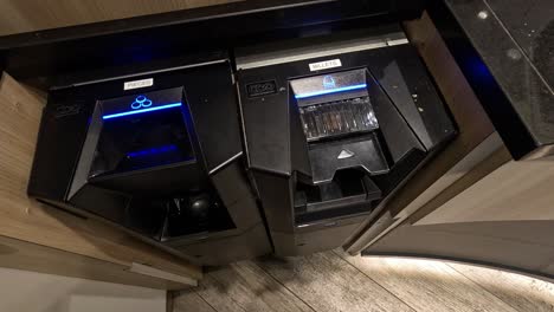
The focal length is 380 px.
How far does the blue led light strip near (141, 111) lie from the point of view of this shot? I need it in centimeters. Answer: approximately 49.2 centimeters
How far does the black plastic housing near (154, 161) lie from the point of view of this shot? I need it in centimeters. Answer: approximately 51.0 centimeters
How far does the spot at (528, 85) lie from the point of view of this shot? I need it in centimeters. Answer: approximately 35.2 centimeters
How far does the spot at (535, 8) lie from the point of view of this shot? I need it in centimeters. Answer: approximately 40.1 centimeters
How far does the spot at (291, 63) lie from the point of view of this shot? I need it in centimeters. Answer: approximately 51.1 centimeters
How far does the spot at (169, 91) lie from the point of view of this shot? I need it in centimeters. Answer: approximately 49.5 centimeters
